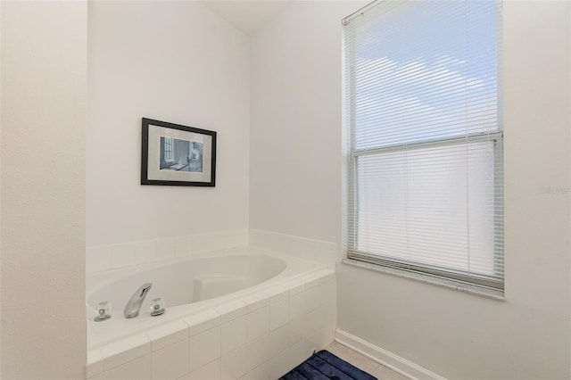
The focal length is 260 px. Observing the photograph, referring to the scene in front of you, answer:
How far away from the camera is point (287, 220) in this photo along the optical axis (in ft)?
7.32

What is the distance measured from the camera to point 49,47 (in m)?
0.82

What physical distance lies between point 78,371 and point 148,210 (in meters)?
1.26

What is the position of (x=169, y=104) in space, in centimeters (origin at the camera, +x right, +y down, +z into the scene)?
(-94, -69, 207)

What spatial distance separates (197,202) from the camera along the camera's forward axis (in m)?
2.26

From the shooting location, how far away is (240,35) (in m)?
2.58

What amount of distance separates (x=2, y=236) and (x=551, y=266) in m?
1.97

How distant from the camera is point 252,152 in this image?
2602 millimetres

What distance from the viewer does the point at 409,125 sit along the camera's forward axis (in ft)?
5.11

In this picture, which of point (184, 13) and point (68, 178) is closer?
point (68, 178)

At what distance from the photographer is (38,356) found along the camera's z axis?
2.64ft

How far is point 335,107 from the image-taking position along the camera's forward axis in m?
1.87

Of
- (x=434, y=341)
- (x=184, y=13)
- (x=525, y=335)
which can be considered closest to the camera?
(x=525, y=335)

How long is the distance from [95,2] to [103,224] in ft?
4.95

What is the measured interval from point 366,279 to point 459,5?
1.65 meters

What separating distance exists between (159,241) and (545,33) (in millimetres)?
2535

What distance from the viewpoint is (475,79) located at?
1.31 metres

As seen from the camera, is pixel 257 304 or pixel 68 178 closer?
pixel 68 178

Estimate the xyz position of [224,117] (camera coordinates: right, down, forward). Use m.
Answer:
(-0.58, -0.69, 2.44)

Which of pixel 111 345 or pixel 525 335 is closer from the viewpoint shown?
pixel 111 345

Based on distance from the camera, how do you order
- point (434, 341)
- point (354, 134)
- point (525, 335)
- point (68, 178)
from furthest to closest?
point (354, 134) → point (434, 341) → point (525, 335) → point (68, 178)

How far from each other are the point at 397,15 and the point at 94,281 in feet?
8.30

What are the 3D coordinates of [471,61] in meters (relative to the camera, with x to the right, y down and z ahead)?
(0.96, -0.66, 1.32)
